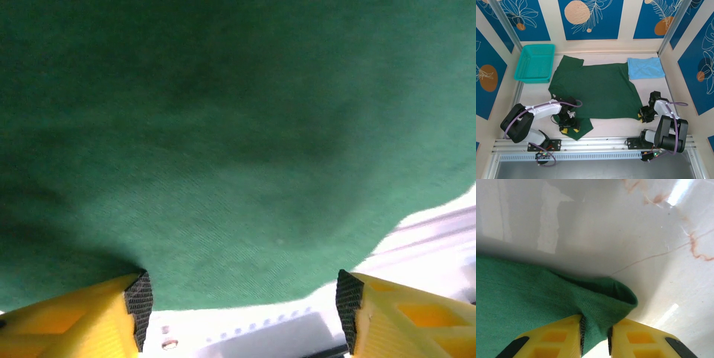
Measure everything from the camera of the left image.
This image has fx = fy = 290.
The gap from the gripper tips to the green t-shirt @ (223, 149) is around 4.6 cm.
